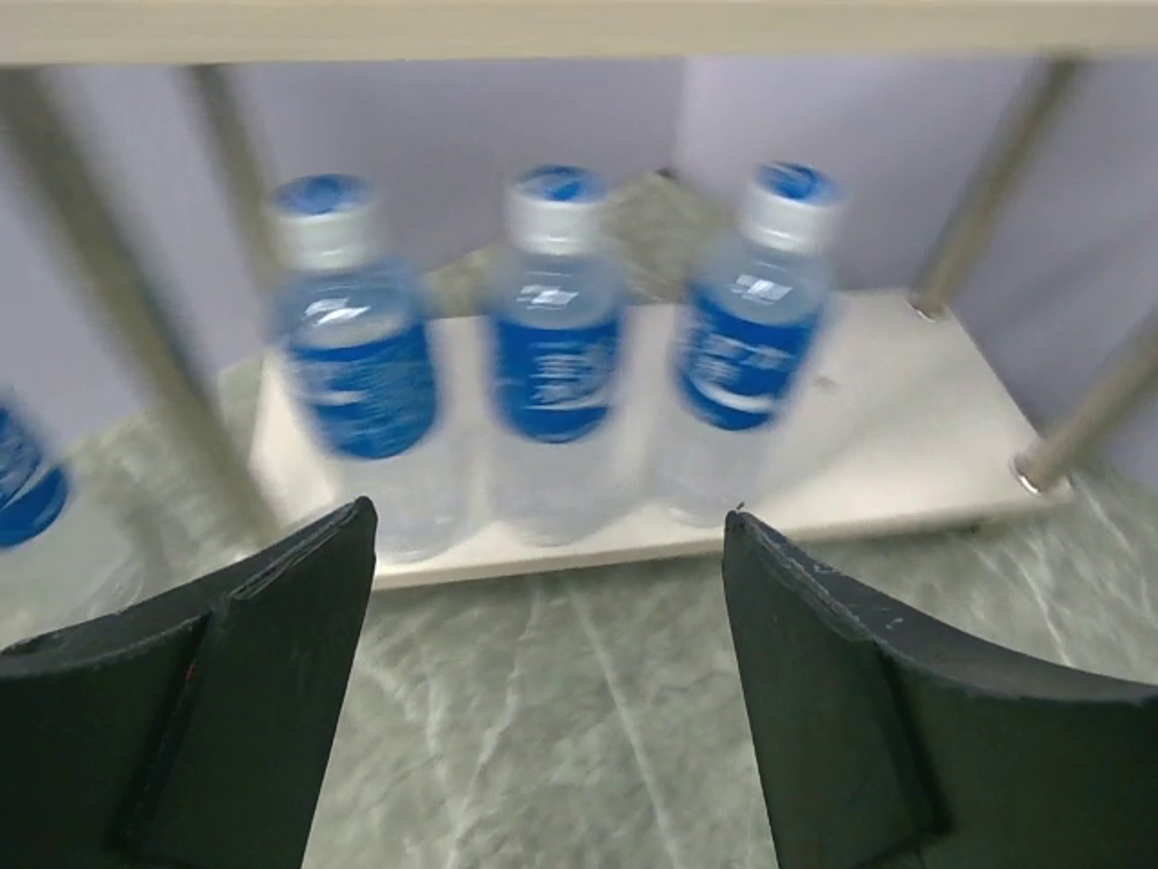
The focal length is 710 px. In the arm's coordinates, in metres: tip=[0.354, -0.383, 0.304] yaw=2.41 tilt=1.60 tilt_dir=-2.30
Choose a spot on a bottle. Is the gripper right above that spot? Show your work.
Bottle: at (351, 312)
Going straight down, the gripper lands at: (543, 834)
Offset right in the image ≈ -0.078 m
Offset up in the image ≈ 0.122 m
Image right, in the arm's axes = (cos(yaw), sin(yaw)) = (cos(2.41), sin(2.41)) = (-0.744, 0.668)
Image up, in the arm's axes = (-sin(yaw), cos(yaw)) = (-0.668, -0.744)
Move = offset right × image right + offset up × image up = -0.078 × (-0.744, 0.668) + 0.122 × (-0.668, -0.744) = (-0.023, -0.143) m
Target = tip + move = (0.354, -0.383) + (-0.023, -0.143) = (0.331, -0.526) m
Distance to move = √((-0.023)² + (-0.143)²) = 0.145 m
Lined up (within 0.02 m)? 0.145 ≥ 0.02, so no
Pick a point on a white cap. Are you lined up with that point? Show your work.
White cap: at (552, 200)
Going straight down, the gripper lands at: (543, 834)
Offset right in the image ≈ -0.005 m
Offset up in the image ≈ 0.140 m
Image right, in the arm's axes = (cos(yaw), sin(yaw)) = (cos(2.41), sin(2.41)) = (-0.744, 0.668)
Image up, in the arm's axes = (-sin(yaw), cos(yaw)) = (-0.668, -0.744)
Move = offset right × image right + offset up × image up = -0.005 × (-0.744, 0.668) + 0.140 × (-0.668, -0.744) = (-0.090, -0.107) m
Target = tip + move = (0.354, -0.383) + (-0.090, -0.107) = (0.264, -0.490) m
Distance to move = √((-0.090)² + (-0.107)²) = 0.140 m
Lined up (within 0.02 m)? 0.140 ≥ 0.02, so no
